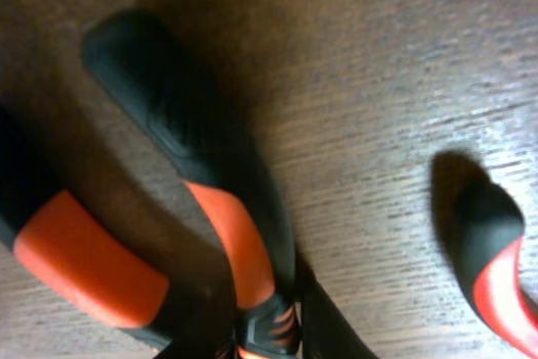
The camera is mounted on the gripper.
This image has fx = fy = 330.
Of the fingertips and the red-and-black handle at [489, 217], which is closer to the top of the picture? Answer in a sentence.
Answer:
The red-and-black handle at [489, 217] is closer to the top edge than the fingertips.
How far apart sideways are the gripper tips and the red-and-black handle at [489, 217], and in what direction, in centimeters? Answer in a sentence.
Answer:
The side-to-side move that centers the gripper on the red-and-black handle at [489, 217] is 4.4 cm right.
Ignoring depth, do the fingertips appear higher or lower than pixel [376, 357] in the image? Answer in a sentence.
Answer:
In the image, the fingertips appear higher than pixel [376, 357].
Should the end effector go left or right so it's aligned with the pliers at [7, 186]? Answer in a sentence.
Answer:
With the gripper as reference, the pliers at [7, 186] sit to the left.
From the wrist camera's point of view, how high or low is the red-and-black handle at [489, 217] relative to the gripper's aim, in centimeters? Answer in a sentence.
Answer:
Viewed through the wrist-mounted camera, the red-and-black handle at [489, 217] is displaced vertically from the gripper's boresight by 3.6 cm up.
